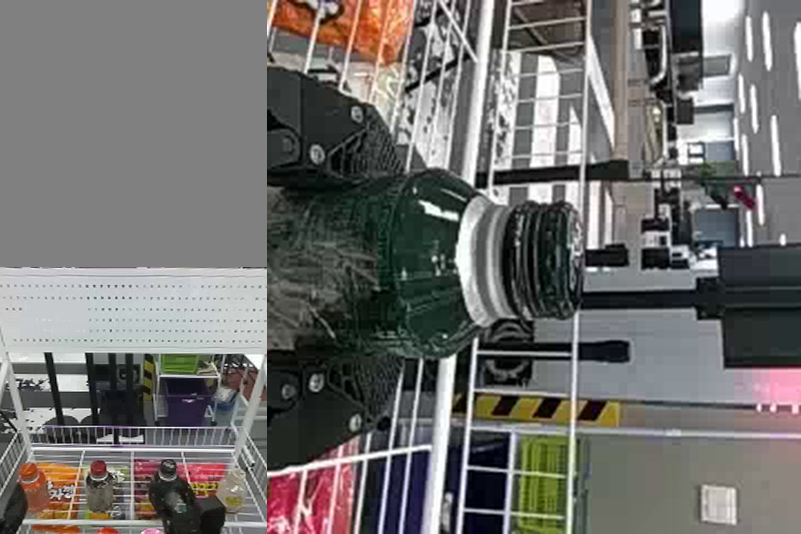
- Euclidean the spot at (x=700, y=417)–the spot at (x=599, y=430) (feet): 1.6
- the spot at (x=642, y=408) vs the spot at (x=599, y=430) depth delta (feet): 1.0
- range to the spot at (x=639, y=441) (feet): 6.0
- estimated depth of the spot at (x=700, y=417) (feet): 6.0
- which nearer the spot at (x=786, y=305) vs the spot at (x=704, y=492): spot at (x=786, y=305)
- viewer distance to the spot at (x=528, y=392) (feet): 6.5
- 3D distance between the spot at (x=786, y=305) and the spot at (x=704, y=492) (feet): 3.0
